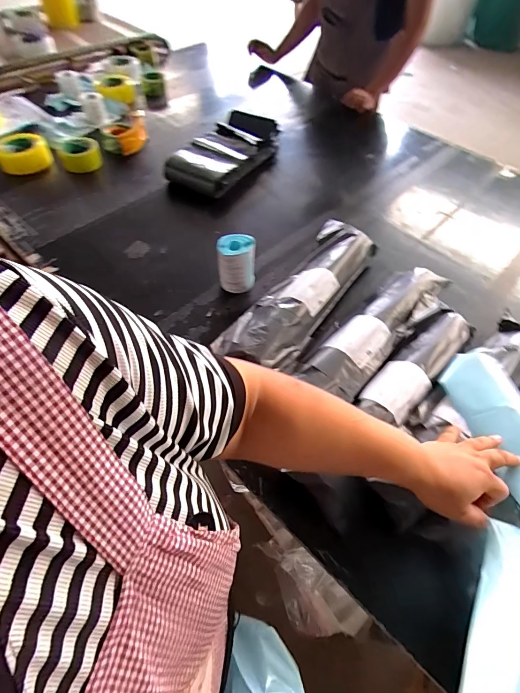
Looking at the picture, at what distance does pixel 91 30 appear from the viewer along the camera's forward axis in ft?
5.111

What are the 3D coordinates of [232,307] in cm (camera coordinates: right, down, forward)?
(-5.4, -7.8, 71.1)

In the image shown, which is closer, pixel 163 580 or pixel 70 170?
pixel 163 580

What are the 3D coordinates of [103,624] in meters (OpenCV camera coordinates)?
(-0.083, 0.147, 0.188)

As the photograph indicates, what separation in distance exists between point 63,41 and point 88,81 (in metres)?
0.232

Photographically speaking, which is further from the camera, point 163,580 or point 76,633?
point 163,580

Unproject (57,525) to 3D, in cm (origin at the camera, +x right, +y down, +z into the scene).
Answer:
(-9.9, 8.8, 17.5)

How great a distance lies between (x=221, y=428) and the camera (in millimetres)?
320

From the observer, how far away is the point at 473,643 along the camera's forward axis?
30.9 centimetres

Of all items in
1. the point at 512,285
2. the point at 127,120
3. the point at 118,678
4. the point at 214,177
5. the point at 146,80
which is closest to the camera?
the point at 118,678

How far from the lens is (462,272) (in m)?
0.798

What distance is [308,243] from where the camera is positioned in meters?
0.791

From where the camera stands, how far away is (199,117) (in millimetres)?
1075

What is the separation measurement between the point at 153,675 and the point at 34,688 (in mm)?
71

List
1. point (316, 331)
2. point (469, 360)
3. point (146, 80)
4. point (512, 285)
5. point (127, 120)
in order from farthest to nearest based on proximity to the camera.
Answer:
1. point (146, 80)
2. point (127, 120)
3. point (512, 285)
4. point (316, 331)
5. point (469, 360)

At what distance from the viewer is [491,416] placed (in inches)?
20.02

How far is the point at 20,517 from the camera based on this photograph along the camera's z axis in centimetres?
16.3

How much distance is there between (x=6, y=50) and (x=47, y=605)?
1.693m

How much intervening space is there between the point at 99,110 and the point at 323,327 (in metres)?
0.983

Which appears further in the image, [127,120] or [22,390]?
[127,120]

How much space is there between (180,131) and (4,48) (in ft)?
2.269

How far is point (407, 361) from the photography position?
0.584 m

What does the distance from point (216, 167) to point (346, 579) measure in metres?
0.904
